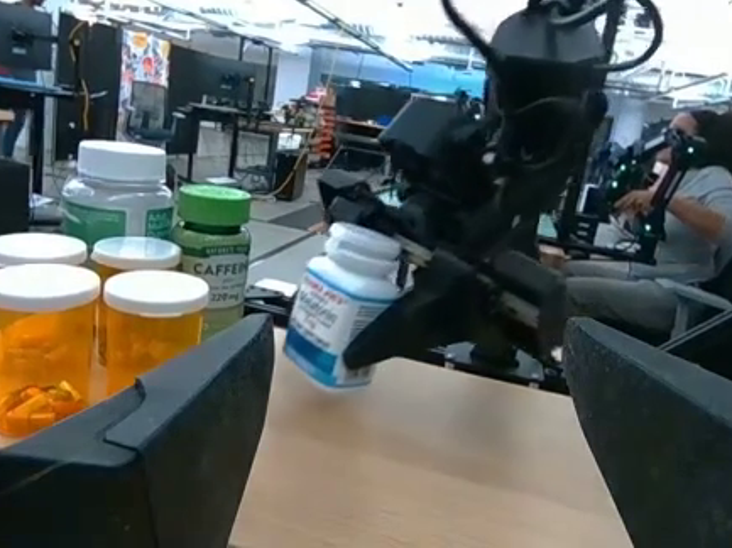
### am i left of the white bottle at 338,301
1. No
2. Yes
1

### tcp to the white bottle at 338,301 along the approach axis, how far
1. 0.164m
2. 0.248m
1

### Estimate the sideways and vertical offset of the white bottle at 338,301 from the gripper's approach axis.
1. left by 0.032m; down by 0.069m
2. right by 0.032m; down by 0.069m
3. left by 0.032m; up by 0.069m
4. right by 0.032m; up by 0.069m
1

